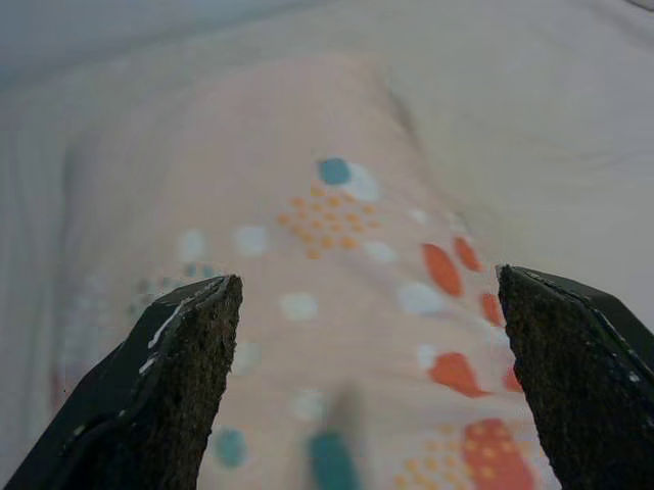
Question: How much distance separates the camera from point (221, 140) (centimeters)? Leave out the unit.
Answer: 31.4

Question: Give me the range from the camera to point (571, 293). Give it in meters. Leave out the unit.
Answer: 0.078

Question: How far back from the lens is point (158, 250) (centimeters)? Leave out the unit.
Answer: 26.3

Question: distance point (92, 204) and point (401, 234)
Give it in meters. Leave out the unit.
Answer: 0.232

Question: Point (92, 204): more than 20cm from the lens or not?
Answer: Yes.

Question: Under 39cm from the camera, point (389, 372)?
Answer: Yes.

